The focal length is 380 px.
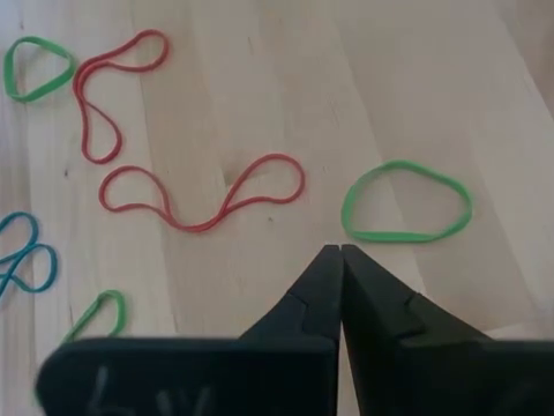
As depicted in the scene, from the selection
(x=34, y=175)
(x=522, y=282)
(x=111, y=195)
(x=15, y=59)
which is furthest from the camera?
(x=15, y=59)

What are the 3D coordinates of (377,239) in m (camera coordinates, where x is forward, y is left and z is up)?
(0.200, -0.055, -0.017)

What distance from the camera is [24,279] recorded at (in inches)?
9.93

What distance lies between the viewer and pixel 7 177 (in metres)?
0.277

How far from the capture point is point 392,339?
0.059 meters

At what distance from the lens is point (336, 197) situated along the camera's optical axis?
21.3cm

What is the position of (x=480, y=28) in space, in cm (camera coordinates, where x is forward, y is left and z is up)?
(21.5, -12.2, 10.7)

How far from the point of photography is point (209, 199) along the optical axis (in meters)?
0.233

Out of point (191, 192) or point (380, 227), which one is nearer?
point (380, 227)

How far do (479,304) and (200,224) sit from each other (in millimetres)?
160

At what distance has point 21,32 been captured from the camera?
1.024 ft

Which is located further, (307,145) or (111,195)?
(111,195)

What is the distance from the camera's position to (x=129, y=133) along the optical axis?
260 millimetres

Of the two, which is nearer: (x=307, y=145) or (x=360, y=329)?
(x=360, y=329)

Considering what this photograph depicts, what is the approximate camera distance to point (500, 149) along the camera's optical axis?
0.641 ft

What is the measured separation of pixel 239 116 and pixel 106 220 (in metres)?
0.108

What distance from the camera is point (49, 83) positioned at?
289 millimetres

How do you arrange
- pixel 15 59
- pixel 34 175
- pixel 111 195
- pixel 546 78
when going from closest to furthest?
pixel 546 78, pixel 111 195, pixel 34 175, pixel 15 59

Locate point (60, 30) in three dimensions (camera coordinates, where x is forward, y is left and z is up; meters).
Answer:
(0.301, 0.169, 0.139)

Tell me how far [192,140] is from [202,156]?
0.56 inches

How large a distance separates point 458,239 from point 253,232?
0.369ft

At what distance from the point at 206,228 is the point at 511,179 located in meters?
0.173

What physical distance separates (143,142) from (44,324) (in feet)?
0.422
